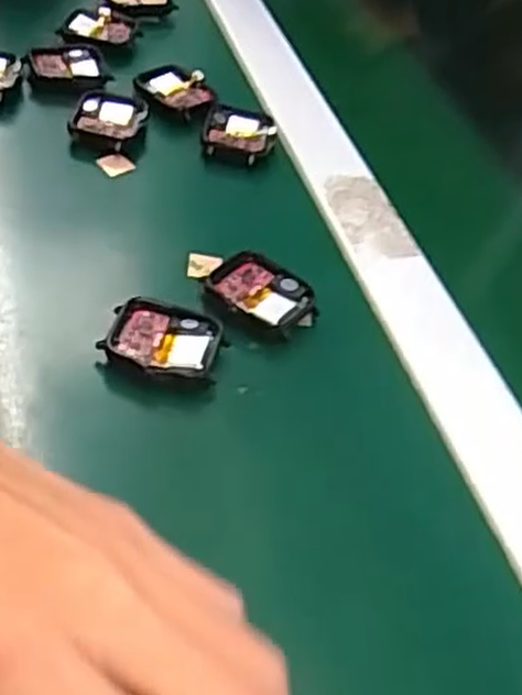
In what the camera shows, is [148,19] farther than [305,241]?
Yes

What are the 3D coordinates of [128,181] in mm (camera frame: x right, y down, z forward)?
(-69, -87, 419)

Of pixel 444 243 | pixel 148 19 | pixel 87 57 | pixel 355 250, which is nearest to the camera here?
pixel 355 250

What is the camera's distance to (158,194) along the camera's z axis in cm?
42.4

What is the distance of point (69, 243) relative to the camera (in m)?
0.450

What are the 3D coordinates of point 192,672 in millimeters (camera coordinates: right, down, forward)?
(-15, 72, 178)

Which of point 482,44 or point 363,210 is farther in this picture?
point 482,44

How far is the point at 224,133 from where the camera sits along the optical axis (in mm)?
439

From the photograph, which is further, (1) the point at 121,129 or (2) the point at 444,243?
(2) the point at 444,243

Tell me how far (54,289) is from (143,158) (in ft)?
0.332

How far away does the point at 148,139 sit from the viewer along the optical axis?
1.391 feet

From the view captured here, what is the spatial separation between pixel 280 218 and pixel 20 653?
300mm

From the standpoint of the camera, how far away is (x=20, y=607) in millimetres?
165

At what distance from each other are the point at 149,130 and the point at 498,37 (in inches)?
44.36

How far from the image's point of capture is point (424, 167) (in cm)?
113.0

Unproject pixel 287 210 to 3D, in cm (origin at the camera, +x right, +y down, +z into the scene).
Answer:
(1.3, -7.1, 42.4)

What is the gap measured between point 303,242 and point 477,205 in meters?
0.662

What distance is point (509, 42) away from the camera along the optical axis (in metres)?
1.356

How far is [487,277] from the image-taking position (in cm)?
107.2

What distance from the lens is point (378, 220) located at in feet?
1.382

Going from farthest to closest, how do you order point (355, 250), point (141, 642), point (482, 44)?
point (482, 44)
point (355, 250)
point (141, 642)

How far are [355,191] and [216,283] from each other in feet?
0.394

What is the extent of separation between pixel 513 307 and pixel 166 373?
86.9cm
